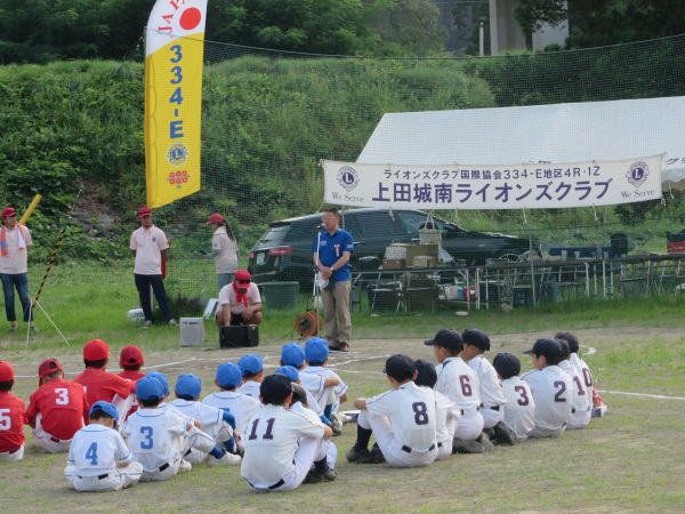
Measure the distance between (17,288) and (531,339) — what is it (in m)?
8.08

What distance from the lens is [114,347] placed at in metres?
22.7

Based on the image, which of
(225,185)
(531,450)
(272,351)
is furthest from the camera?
(225,185)

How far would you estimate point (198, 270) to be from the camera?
90.2 feet

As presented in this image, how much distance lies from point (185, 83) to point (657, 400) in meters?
12.1

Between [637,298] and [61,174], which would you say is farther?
[61,174]

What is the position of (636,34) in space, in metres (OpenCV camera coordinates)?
(7.08, -5.34, 40.95)

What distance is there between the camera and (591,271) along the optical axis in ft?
88.1

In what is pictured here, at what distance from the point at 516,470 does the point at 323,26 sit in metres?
44.6

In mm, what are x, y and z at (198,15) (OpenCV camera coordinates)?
(-2165, -3620, 25507)

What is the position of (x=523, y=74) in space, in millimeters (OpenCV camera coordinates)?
(3723, -3747, 35011)

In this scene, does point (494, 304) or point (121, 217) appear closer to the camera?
point (494, 304)

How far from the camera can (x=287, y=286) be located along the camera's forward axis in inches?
1037

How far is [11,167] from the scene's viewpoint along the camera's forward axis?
42044mm

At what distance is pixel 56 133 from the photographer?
146 feet

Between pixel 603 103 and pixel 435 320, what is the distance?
254 inches

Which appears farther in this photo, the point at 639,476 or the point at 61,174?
the point at 61,174

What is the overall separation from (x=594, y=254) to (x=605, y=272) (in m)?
0.67

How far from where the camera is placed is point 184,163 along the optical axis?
25.2 metres

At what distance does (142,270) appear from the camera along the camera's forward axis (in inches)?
976

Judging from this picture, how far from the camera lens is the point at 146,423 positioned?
1145cm

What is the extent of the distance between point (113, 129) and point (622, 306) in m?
23.0

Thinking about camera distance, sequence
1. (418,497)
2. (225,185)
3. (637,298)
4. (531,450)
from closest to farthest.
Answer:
1. (418,497)
2. (531,450)
3. (637,298)
4. (225,185)
